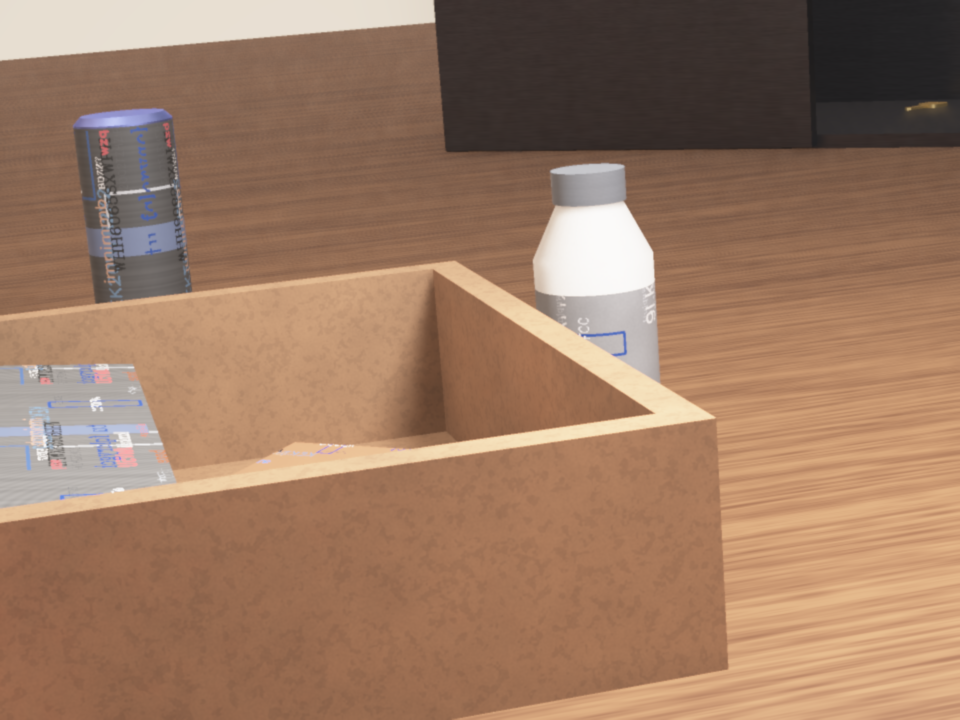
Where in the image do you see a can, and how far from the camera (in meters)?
[132,204], 0.961 meters

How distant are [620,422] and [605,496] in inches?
0.86

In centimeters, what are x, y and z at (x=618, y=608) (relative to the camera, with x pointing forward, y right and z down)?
(50.7, 3.9, 7.0)

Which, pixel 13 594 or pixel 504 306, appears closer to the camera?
pixel 13 594

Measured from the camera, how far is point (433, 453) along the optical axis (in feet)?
1.608

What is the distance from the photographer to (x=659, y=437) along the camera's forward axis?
1.641 ft

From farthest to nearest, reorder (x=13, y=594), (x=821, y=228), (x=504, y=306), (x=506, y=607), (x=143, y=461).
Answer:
1. (x=821, y=228)
2. (x=504, y=306)
3. (x=143, y=461)
4. (x=506, y=607)
5. (x=13, y=594)

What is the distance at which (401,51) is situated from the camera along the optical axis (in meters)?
3.831

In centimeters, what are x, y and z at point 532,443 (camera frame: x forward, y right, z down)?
(49.2, 1.4, 2.3)

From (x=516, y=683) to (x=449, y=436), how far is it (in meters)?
0.282

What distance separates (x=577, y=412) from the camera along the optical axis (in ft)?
1.931

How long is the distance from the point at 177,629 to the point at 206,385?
29.0cm

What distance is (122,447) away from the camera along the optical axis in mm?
589

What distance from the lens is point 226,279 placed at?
1228 mm

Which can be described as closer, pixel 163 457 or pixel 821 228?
pixel 163 457

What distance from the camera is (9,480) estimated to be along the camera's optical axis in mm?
545

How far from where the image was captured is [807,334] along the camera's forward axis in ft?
3.056

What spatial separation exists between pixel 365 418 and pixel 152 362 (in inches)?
3.70
